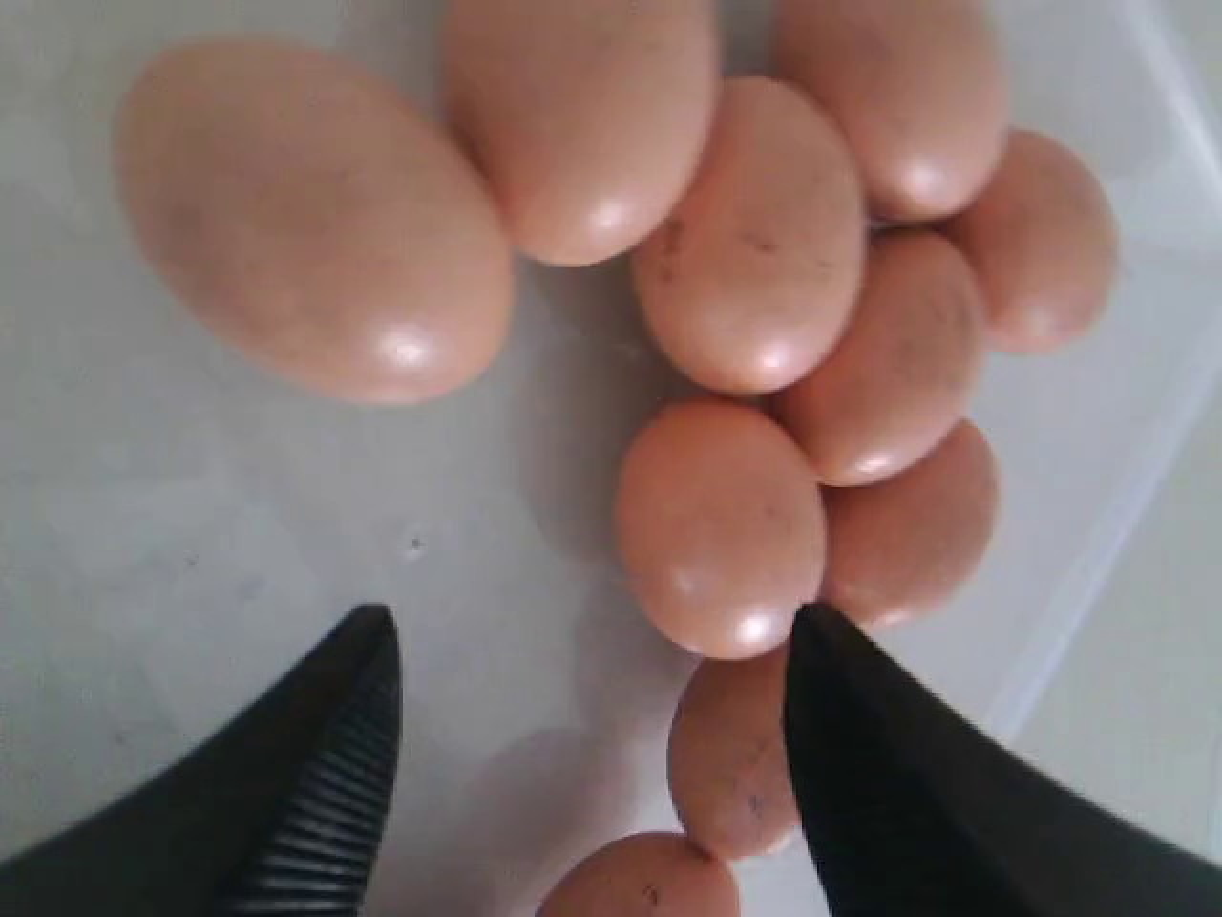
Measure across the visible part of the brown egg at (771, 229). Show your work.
Real size ~ 5.2 cm
Opposite edges: (693, 378), (828, 123)
Size in the image = sqrt((828 - 693)**2 + (378 - 123)**2) = 289 px
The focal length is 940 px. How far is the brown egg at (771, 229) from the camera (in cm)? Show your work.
Depth = focal length * real size / size in the image = 940 * 5.2 / 289 = 16.9 cm
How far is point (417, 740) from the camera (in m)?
0.201
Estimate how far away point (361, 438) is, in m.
0.175
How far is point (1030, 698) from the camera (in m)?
0.344
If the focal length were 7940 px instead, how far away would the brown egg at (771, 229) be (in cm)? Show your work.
Depth = focal length * real size / size in the image = 7940 * 5.2 / 289 = 142.9 cm
